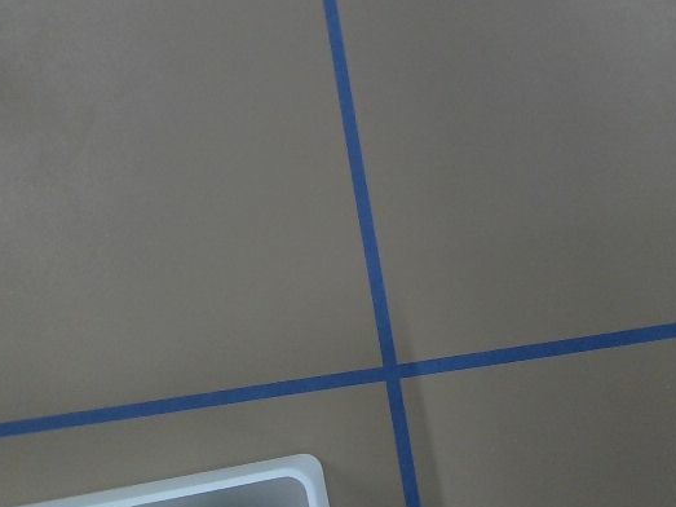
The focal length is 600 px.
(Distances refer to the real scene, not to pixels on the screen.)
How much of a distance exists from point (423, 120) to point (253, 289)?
6.86 inches

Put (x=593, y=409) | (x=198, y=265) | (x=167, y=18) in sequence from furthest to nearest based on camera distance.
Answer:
(x=167, y=18), (x=198, y=265), (x=593, y=409)

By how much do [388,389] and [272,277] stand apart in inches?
4.53

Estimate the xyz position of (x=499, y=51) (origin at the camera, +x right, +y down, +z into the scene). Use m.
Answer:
(0.120, -0.150, 0.447)

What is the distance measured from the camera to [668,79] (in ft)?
1.422

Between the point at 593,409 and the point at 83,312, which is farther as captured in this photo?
the point at 83,312

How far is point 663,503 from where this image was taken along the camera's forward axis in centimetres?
39.0

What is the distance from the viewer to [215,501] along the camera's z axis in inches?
16.21

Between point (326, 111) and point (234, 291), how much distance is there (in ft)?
0.489

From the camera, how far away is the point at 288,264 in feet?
1.427

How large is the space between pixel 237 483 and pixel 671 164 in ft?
1.242

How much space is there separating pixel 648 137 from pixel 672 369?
0.164 m

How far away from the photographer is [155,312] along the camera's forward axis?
0.437 meters

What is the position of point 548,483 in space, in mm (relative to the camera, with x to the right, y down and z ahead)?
(142, 155, 398)

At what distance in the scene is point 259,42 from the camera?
463mm

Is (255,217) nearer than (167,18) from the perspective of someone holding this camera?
Yes

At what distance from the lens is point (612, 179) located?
42.6 cm

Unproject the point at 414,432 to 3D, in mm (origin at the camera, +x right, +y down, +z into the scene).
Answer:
(53, 124, 410)

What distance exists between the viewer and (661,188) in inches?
16.61

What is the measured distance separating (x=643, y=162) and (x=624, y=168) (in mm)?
14

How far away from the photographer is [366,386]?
1.370ft

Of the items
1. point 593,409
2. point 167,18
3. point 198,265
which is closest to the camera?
point 593,409

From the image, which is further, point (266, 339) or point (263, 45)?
point (263, 45)
